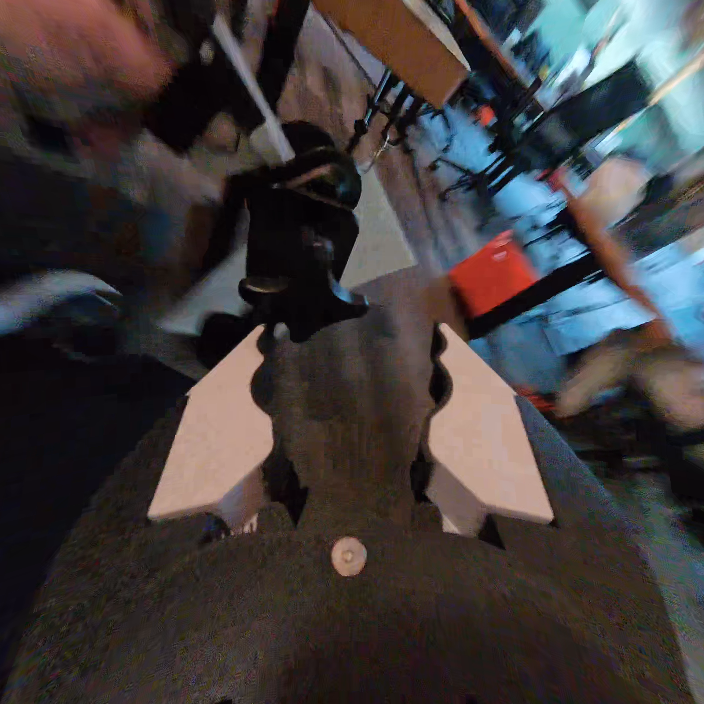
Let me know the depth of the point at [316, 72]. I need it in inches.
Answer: 76.3in.
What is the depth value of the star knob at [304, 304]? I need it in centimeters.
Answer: 13.0cm.
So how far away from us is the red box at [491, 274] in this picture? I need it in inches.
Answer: 59.8in.
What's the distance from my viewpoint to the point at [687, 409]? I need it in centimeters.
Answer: 100.8cm.
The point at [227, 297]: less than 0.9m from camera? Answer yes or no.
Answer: Yes.
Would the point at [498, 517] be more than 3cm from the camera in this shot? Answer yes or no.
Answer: Yes.
